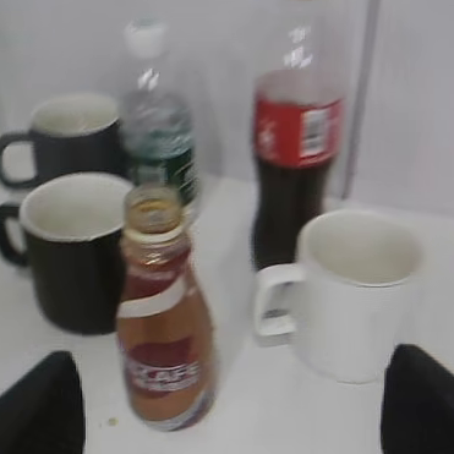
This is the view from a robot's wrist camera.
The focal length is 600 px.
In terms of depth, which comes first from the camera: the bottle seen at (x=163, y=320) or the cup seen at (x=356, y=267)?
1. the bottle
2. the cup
1
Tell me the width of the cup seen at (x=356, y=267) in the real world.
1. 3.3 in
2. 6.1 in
1
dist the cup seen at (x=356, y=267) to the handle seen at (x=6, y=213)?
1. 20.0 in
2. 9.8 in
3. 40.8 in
2
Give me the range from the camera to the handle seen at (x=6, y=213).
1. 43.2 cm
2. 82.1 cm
1
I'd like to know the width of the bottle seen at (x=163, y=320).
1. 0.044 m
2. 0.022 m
1
